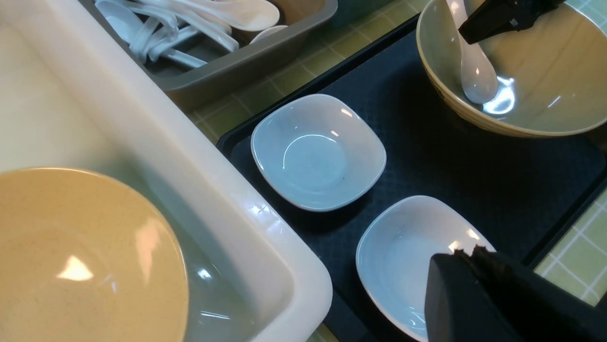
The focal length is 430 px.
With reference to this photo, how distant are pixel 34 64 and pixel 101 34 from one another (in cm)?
20.5

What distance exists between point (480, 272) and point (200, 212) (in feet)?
0.852

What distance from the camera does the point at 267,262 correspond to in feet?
0.909

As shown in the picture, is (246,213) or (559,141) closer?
(246,213)

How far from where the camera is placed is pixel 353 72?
52.7cm

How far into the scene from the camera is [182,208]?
36.6cm

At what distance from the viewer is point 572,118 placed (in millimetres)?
449

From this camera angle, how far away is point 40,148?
1.435 ft

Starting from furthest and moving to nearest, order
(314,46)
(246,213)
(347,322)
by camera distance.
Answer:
(314,46) → (347,322) → (246,213)

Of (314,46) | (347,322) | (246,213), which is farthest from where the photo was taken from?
(314,46)

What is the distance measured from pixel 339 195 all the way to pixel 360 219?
3.3 cm

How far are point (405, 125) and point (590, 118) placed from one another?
0.593ft

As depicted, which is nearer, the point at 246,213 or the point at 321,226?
the point at 246,213

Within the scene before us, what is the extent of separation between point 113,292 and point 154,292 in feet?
0.159

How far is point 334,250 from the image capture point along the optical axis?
415 mm

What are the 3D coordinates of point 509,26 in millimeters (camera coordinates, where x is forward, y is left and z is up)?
(439, -208, 146)

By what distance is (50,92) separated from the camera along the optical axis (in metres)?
0.470

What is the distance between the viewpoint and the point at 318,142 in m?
0.468

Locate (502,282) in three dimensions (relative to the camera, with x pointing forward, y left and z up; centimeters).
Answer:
(9.7, -4.5, -2.5)

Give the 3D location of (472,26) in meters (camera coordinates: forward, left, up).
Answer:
(0.465, -0.180, 0.155)

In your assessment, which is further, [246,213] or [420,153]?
[420,153]

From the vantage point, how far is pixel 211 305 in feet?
1.228

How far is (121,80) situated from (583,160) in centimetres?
49.0
